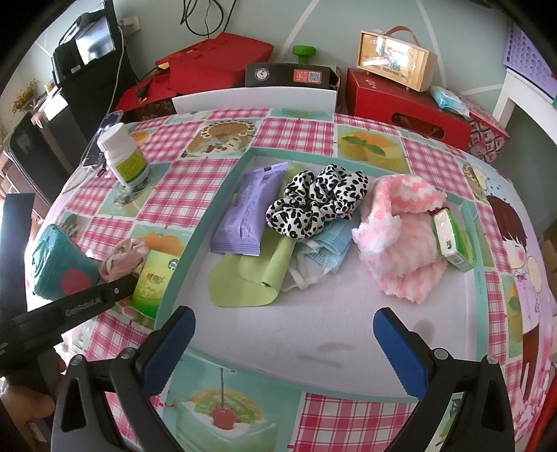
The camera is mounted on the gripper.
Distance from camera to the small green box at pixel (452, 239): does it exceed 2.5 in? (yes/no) Yes
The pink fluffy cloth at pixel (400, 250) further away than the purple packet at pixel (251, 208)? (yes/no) No
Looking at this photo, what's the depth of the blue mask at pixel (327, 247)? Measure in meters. 0.183 m
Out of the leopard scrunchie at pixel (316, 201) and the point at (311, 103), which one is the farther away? The point at (311, 103)
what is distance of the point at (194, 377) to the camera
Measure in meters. 0.147 m
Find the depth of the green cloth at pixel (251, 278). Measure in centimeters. 18.5 cm
